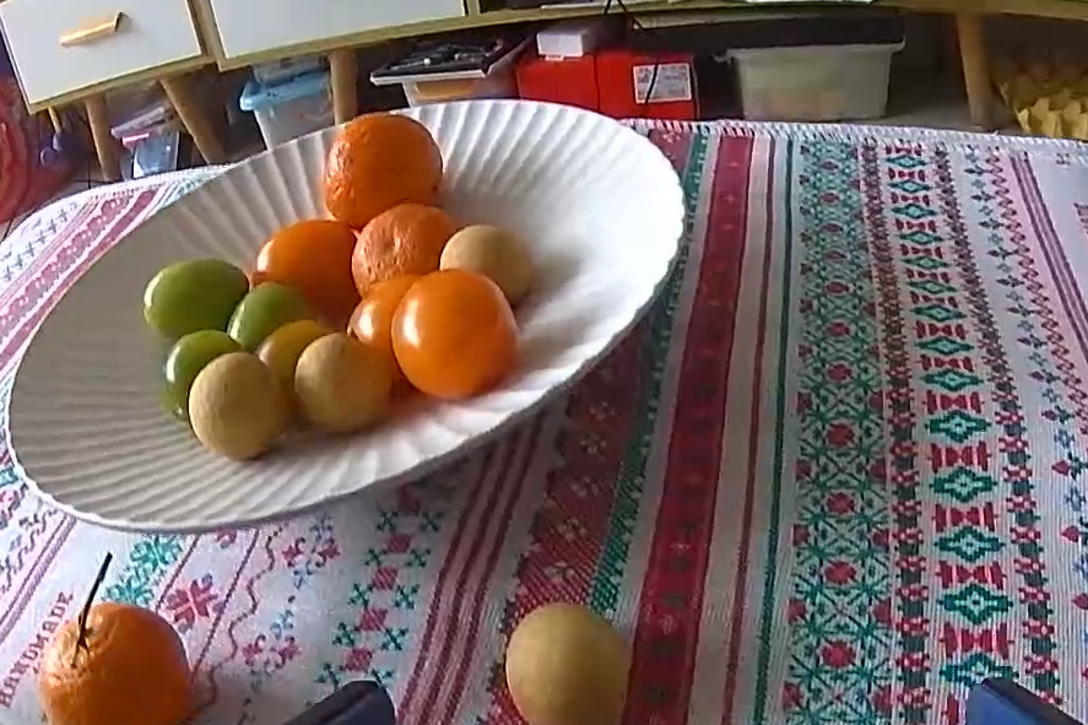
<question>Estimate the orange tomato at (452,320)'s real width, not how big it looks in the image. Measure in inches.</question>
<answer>1.2</answer>
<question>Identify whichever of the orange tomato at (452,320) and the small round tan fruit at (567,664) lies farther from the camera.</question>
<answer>orange tomato</answer>
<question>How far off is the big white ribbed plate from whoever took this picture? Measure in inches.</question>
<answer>10.6</answer>
